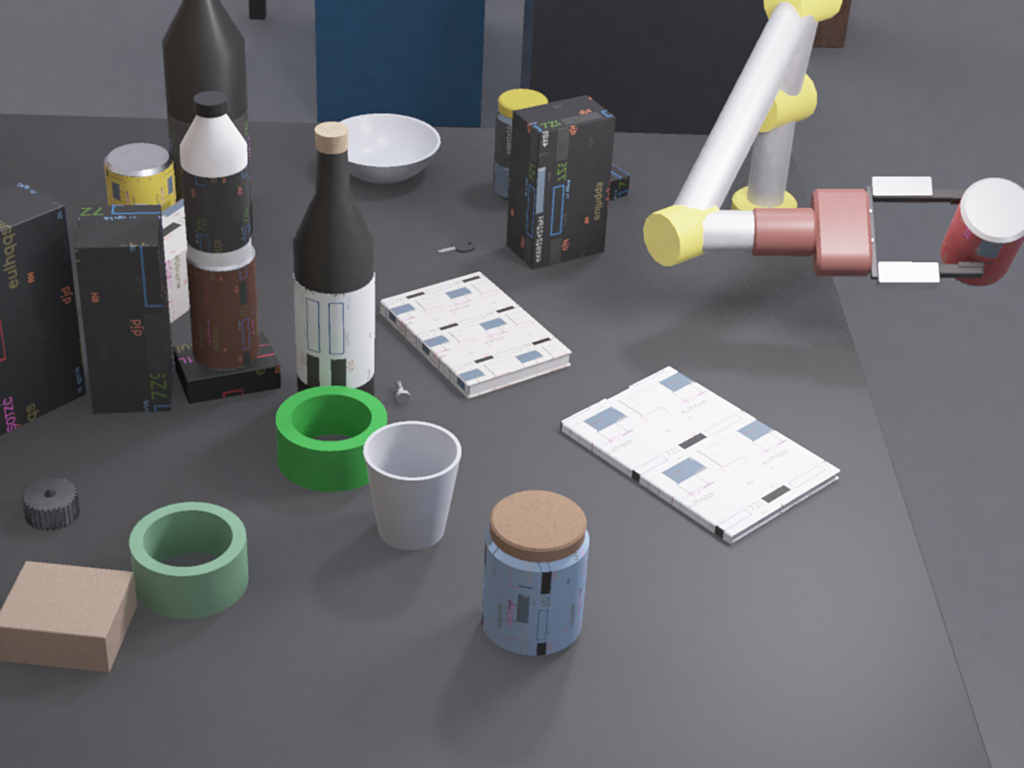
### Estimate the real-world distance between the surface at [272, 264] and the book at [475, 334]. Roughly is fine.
0.3 m

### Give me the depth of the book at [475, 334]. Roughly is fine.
1.8 m

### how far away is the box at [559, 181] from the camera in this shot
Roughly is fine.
1.9 m

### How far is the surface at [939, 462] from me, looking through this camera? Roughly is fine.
2.9 m

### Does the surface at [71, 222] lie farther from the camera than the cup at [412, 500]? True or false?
true

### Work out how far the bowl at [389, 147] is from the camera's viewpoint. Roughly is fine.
2.2 m

